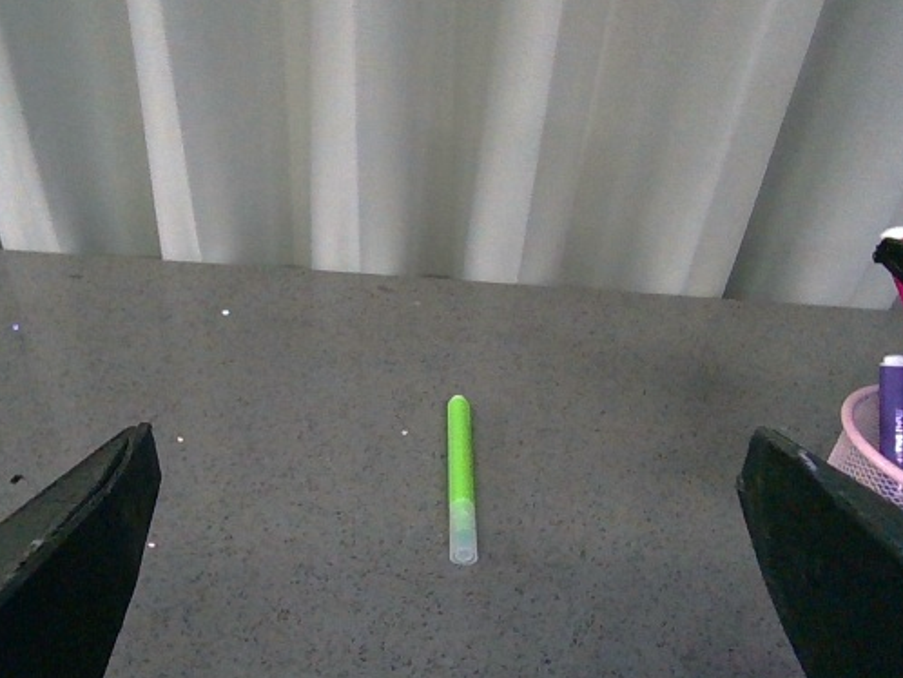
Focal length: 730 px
> Relative to my gripper, is the purple pen on the left or the right? Answer in a sentence.
In this image, the purple pen sits on the gripper's right.
> What's the approach-axis offset to the purple pen from the fingertips? [millimeters] Answer in a sentence.
Along the tool axis, the purple pen sits beyond the tool tip by 235 millimetres.
